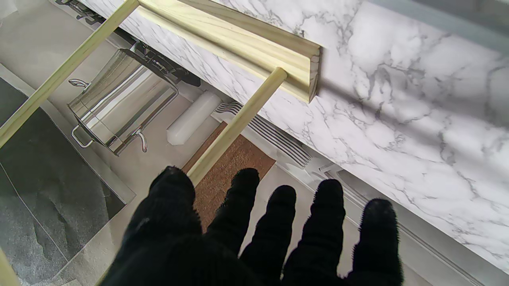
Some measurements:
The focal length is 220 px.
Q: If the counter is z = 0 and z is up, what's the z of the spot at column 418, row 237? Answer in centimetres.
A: roughly 1.7 cm
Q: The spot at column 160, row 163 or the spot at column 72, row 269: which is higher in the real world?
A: the spot at column 72, row 269
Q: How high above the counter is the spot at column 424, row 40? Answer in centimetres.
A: roughly 0.0 cm
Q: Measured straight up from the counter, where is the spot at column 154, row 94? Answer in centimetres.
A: roughly 9.7 cm
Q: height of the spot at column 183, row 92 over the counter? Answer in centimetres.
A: roughly 4.6 cm
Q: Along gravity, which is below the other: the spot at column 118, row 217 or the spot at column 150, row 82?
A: the spot at column 150, row 82
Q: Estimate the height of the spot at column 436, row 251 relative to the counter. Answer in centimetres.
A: roughly 1.9 cm
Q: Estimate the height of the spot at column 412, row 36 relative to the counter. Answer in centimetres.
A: roughly 0.0 cm
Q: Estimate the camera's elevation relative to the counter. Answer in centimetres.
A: roughly 12.4 cm
